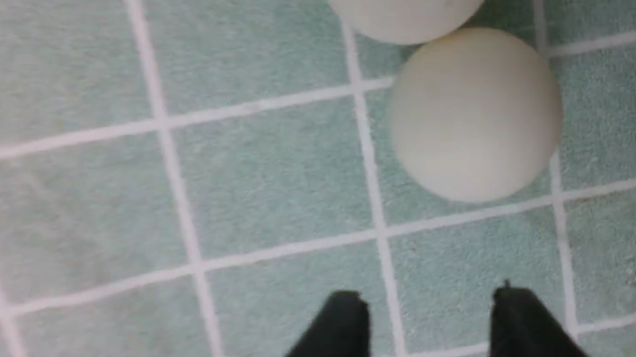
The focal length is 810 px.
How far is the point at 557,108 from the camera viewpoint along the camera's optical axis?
0.17 metres

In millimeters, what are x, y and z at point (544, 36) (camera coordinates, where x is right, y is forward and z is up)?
(56, 194, 35)

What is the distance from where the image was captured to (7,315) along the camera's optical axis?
8.41 inches

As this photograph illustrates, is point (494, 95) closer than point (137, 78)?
Yes

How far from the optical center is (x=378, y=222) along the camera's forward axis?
0.21 metres

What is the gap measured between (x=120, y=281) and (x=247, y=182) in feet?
0.13

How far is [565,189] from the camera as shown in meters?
0.21

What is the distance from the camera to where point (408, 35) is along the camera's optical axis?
0.17m

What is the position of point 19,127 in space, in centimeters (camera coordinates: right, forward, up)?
(-6.9, 19.9, 1.2)

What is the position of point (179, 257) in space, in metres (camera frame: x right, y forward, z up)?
(-0.034, 0.210, -0.020)

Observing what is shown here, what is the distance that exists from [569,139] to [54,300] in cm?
13.5

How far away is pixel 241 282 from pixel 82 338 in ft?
0.14

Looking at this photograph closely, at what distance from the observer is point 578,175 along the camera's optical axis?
20.6cm

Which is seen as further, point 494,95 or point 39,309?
point 39,309

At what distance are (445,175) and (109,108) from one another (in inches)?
3.22

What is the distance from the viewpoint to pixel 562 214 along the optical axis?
0.21 m

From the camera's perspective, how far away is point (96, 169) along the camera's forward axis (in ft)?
0.67

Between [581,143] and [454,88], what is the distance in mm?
54

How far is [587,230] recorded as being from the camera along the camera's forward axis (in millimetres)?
210
